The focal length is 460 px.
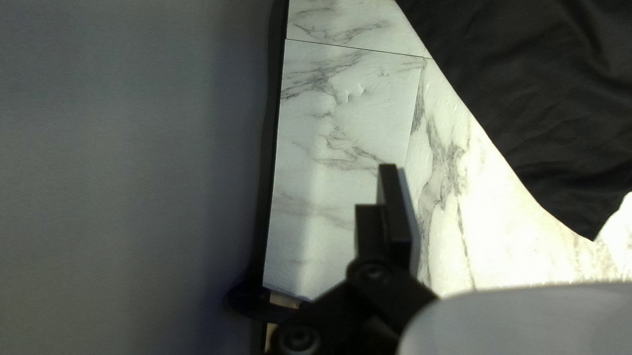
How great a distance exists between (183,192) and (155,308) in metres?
0.119

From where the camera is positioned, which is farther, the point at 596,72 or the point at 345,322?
the point at 596,72

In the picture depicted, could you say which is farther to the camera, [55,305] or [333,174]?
[333,174]

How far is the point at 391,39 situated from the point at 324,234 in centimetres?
23.0

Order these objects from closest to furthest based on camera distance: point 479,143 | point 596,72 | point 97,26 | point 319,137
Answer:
point 97,26, point 596,72, point 479,143, point 319,137

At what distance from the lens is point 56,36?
0.330m

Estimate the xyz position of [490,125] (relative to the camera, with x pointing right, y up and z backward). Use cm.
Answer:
(16.9, 5.0, -45.2)

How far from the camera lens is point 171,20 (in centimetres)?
41.5

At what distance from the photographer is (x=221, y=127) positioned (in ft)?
1.654

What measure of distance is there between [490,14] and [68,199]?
38.9 cm

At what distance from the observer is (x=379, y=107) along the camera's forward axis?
0.497 meters

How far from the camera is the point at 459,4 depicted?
443mm

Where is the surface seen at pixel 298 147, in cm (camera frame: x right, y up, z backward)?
(-2.0, 3.5, -54.7)

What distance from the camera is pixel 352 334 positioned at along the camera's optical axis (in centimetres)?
9.9

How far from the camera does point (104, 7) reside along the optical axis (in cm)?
35.7

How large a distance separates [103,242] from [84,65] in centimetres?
14.2

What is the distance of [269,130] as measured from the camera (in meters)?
0.559

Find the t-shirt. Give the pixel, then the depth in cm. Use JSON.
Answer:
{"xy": [596, 54], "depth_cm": 40.1}
